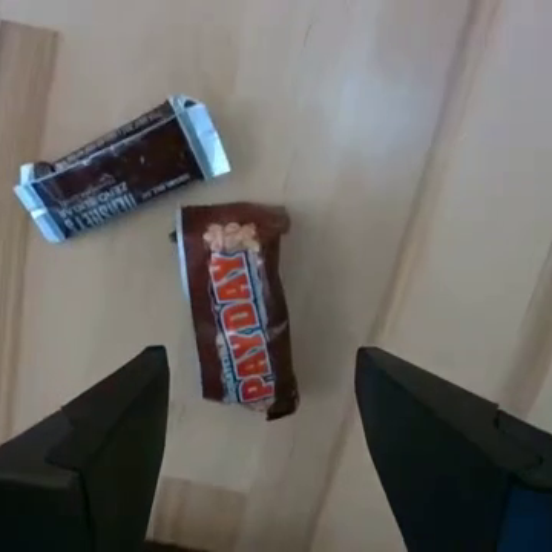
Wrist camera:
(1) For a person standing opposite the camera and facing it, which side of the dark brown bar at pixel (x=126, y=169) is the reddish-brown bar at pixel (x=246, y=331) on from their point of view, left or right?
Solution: left
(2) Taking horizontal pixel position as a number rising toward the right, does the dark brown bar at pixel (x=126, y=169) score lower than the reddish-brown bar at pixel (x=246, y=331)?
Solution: yes
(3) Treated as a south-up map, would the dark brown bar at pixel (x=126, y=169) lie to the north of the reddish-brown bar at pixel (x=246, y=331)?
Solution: no
